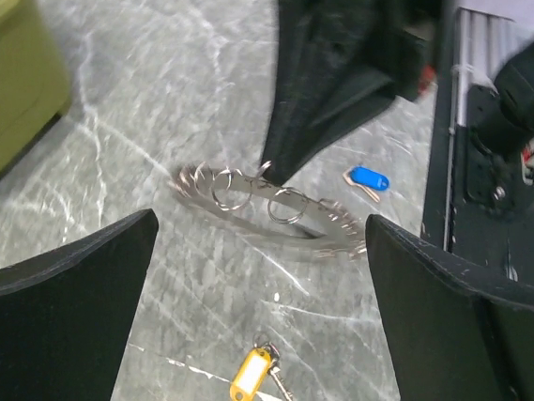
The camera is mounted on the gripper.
Question: To be placed on the yellow-tagged key at (x=254, y=368), does the blue-tagged key at (x=361, y=176) have to go down or up in the frame?
Answer: Down

Question: Taking the blue-tagged key at (x=361, y=176) as the fixed target, in which direction, right or left, must the yellow-tagged key at (x=254, y=368) travel within the frame?
Answer: Right

Question: Is the gripper's fingertip position short of the blue-tagged key at (x=361, y=176) after moving 20 inches forward?
Answer: No

